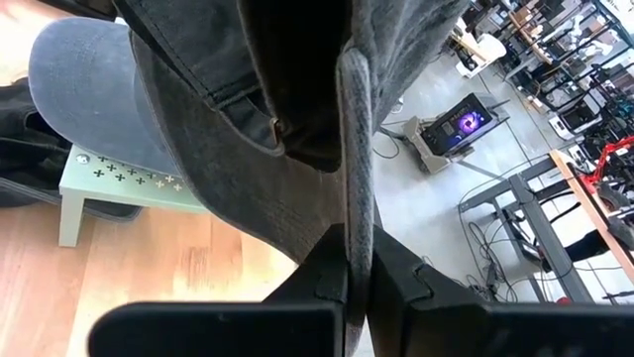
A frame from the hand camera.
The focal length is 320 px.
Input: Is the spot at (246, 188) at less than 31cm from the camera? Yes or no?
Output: yes
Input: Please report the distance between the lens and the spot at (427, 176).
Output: approximately 286.9cm
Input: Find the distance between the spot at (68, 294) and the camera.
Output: approximately 33.7cm
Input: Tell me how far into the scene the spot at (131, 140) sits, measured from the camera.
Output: approximately 26.5cm
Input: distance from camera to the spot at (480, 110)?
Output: approximately 243.5cm
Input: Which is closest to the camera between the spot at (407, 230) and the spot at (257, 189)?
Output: the spot at (257, 189)
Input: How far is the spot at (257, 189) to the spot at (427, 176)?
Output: approximately 290.6cm
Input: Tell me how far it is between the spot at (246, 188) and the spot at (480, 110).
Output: approximately 268.0cm
